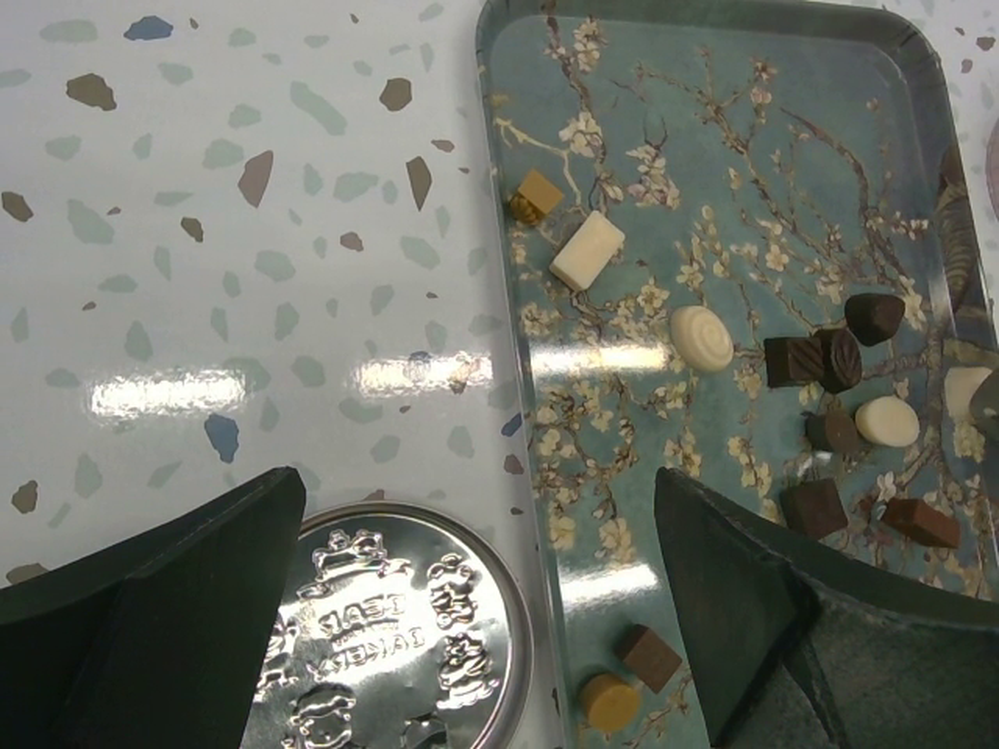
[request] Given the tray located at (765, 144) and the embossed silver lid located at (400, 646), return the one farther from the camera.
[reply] tray
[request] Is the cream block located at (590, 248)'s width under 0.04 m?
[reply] Yes.
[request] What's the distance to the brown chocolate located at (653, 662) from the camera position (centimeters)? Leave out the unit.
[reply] 28
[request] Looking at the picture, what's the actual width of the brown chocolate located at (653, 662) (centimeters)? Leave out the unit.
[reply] 2
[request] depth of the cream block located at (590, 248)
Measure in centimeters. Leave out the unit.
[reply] 29
